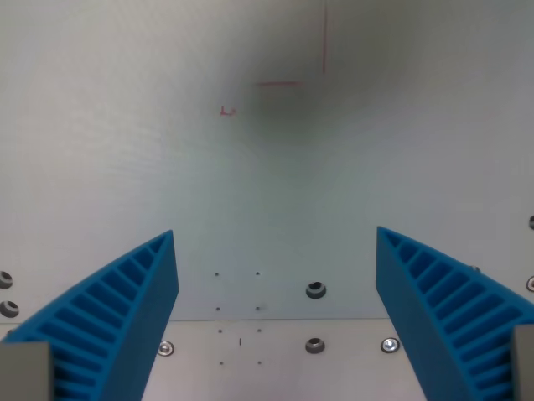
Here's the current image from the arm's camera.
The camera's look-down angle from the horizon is 67°.
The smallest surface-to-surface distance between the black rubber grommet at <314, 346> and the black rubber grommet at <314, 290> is 42mm.
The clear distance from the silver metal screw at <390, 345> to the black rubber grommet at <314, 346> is 54mm.
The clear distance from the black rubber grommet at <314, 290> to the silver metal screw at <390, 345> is 76mm.
